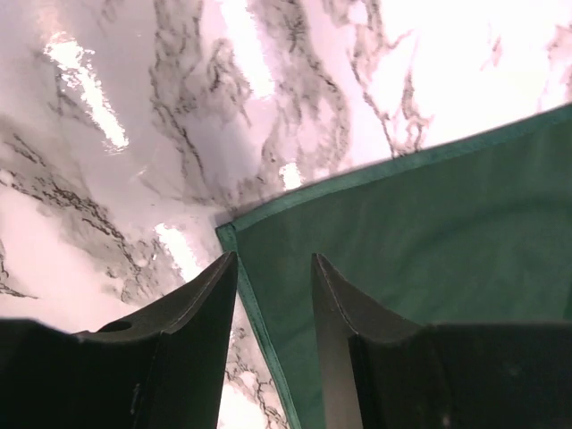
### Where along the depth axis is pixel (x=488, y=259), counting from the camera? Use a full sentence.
Pixel (x=488, y=259) lies at roughly 9.3 inches from the camera.

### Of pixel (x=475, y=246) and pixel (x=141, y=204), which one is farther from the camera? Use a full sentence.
Between pixel (x=141, y=204) and pixel (x=475, y=246), the object deeper in the scene is pixel (x=475, y=246).

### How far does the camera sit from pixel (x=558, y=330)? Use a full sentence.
The distance between the lens and pixel (x=558, y=330) is 1.3 inches.

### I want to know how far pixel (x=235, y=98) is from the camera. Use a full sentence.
From the viewpoint of this photo, pixel (x=235, y=98) is 6.0 inches away.

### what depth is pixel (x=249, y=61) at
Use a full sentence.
Measured from the camera, pixel (x=249, y=61) is 5.8 inches away.

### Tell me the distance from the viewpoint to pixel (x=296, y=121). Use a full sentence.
The distance between the lens and pixel (x=296, y=121) is 6.5 inches.

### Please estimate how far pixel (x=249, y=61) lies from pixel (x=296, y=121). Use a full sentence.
distance from pixel (x=249, y=61) to pixel (x=296, y=121) is roughly 1.3 inches

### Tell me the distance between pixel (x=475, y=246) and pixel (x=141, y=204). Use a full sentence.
The distance from pixel (x=475, y=246) to pixel (x=141, y=204) is 8.0 inches.

